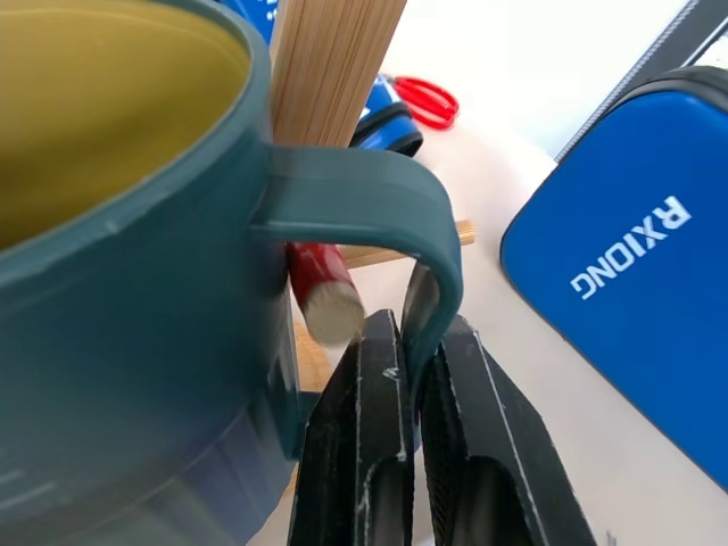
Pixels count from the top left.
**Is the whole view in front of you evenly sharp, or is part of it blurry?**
Part of it is blurry, especially the close-up body of the mug on the left.

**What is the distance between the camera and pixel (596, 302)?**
11.6 inches.

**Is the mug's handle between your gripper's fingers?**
Yes, the lower part of the handle is between your gripper's two black fingers.

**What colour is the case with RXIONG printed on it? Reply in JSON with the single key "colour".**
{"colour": "blue"}

